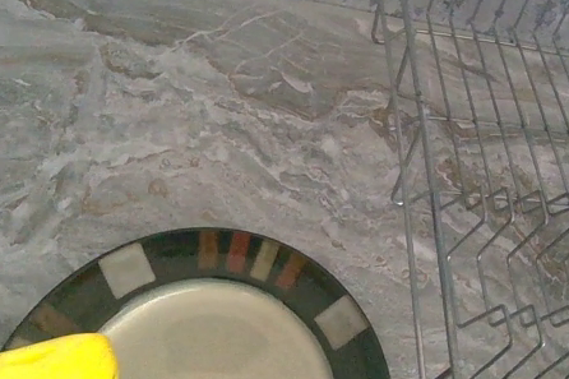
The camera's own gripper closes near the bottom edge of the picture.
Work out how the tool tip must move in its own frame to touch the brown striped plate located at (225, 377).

0.084 m left, 0.171 m down, 0.151 m forward

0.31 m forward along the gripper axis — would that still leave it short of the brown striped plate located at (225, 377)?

no

